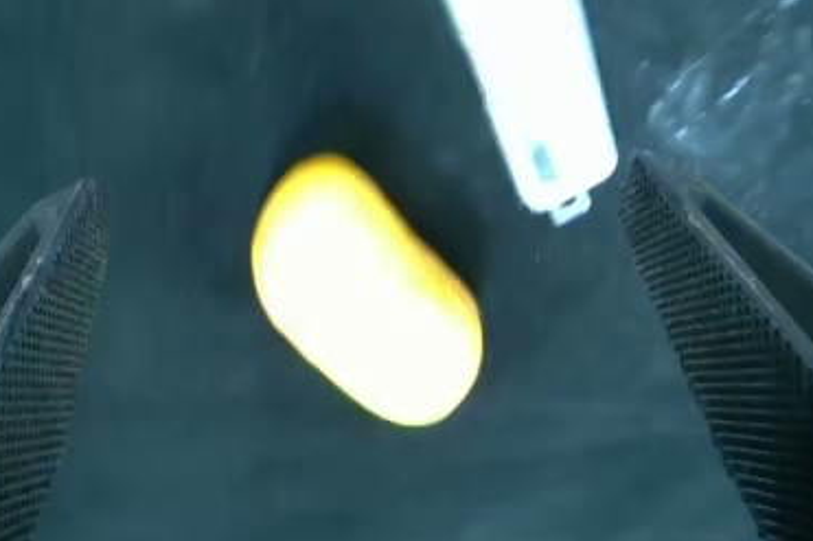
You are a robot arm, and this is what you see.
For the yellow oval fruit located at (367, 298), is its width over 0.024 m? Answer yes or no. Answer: yes
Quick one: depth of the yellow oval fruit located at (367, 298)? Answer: Looks like 0.23 m.
